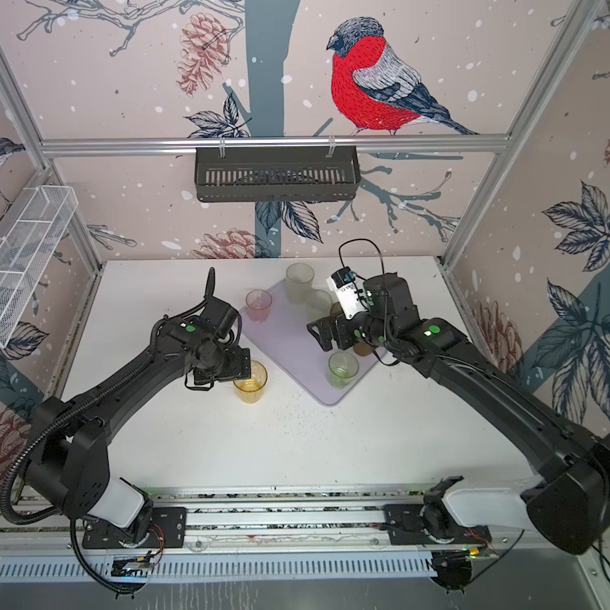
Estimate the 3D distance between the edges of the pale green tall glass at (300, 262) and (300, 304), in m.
0.128
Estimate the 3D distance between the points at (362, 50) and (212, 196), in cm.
46.4
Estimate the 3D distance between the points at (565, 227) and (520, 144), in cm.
27.9
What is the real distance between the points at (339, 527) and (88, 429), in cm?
58.6
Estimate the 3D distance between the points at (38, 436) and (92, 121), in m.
0.777
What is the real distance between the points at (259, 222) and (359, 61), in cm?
49.5
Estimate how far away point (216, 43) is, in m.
0.803
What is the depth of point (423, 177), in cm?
104.1
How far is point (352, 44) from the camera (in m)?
0.812
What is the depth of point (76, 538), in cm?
71.1
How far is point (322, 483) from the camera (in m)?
0.806
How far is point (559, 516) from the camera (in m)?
0.417
